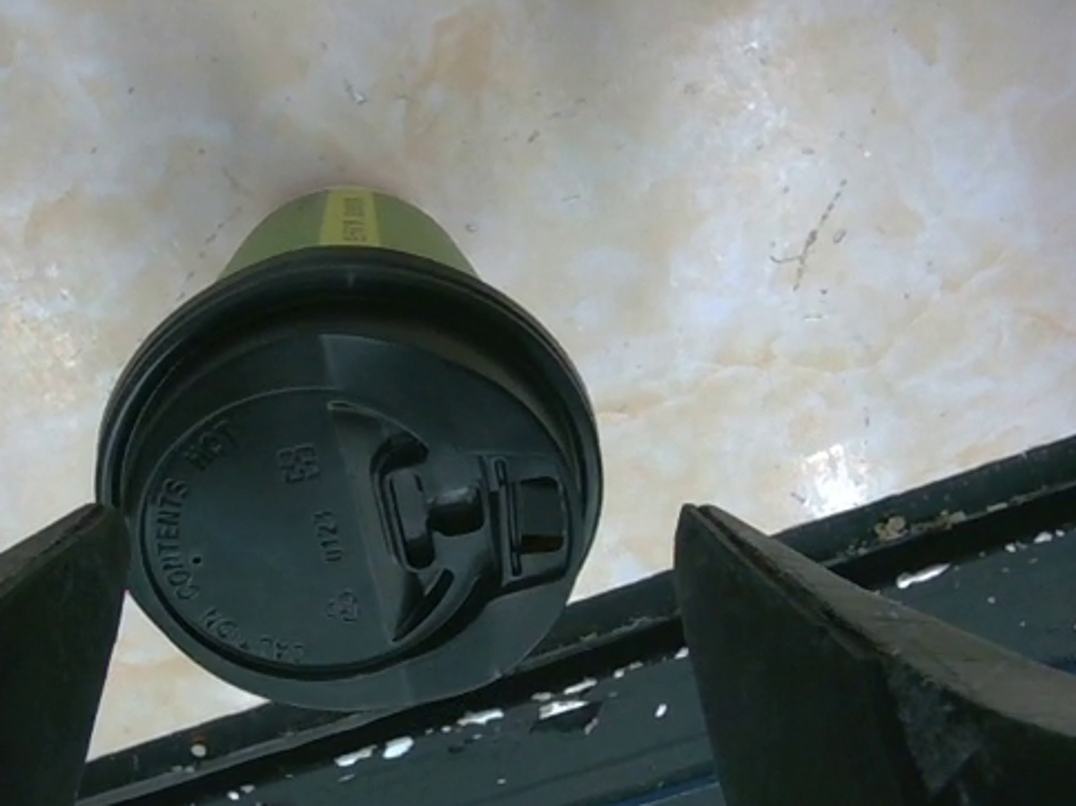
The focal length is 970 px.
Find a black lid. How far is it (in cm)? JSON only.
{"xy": [350, 479], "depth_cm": 15.9}
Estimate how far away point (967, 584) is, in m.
0.323
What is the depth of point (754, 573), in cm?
11.8
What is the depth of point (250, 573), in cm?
16.6
